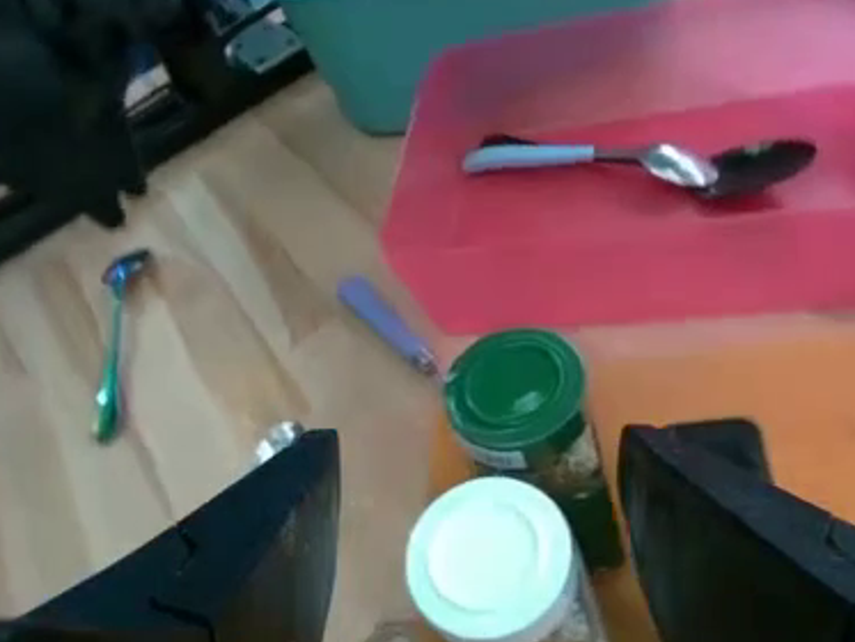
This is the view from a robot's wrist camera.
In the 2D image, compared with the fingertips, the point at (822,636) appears lower.
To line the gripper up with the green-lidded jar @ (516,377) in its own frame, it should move 0.016 meters to the right and 0.034 meters down.
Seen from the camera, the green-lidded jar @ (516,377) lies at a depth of 0.227 meters.
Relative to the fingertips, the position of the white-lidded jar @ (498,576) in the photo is lower.
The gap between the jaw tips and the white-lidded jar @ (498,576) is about 0.089 meters.
